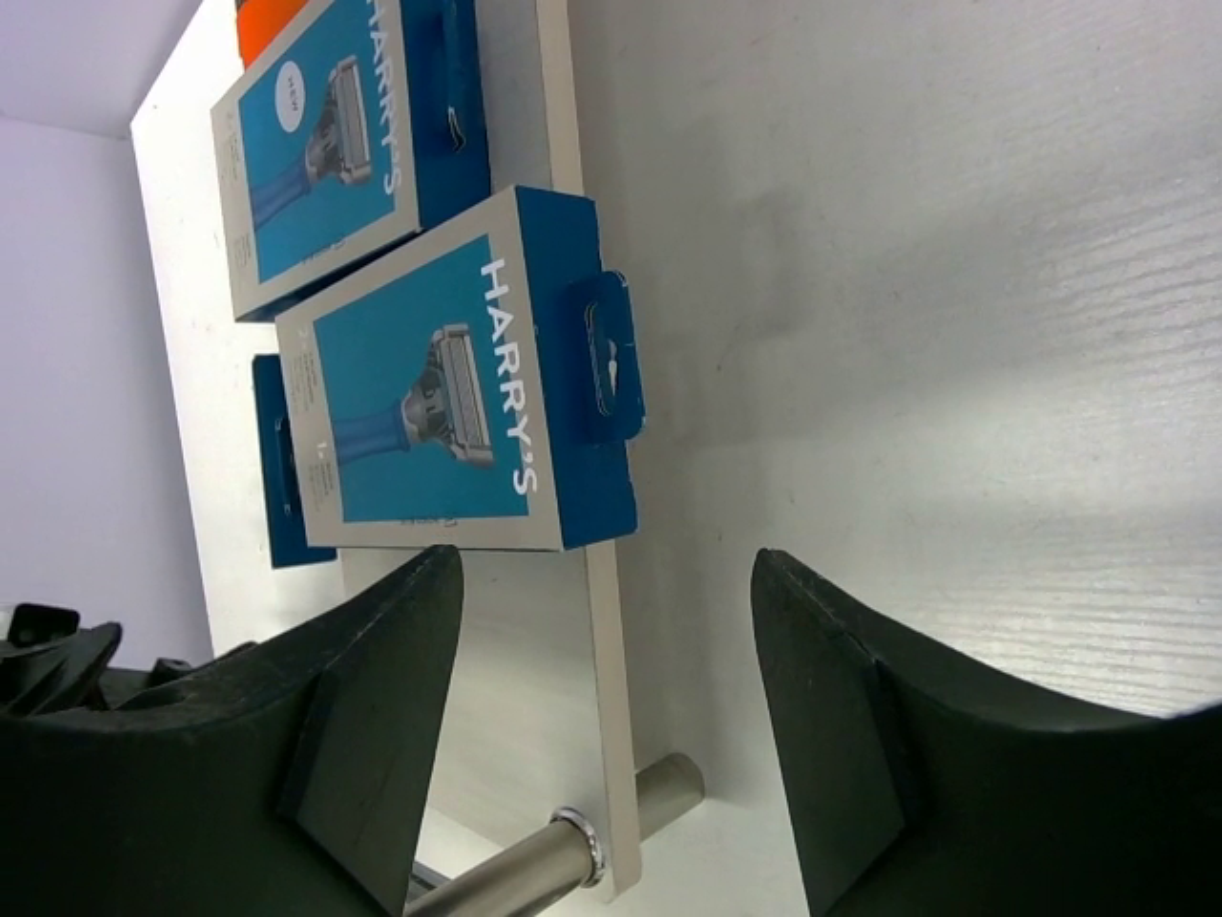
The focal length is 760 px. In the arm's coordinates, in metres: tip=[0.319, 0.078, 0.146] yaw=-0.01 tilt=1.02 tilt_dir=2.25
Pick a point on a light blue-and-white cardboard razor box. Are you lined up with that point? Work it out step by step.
Light blue-and-white cardboard razor box: pixel (350, 134)
Spot straight below the gripper: (905, 470)
Offset right in the picture ≈ -0.179 m
Offset up in the picture ≈ 0.119 m
Picture right, in the arm's axes = (cos(yaw), sin(yaw)) = (cos(-0.01), sin(-0.01)) = (1.000, -0.010)
Picture up, in the arm's axes = (-sin(yaw), cos(yaw)) = (0.010, 1.000)
Move = offset right × picture right + offset up × picture up = -0.179 × (1.000, -0.010) + 0.119 × (0.010, 1.000) = (-0.178, 0.121) m
Target = tip + move = (0.319, 0.078) + (-0.178, 0.121) = (0.141, 0.199) m
Length of the move = √((-0.178)² + 0.121²) = 0.215 m
Lined up (within 0.02 m)? 0.215 ≥ 0.02, so no
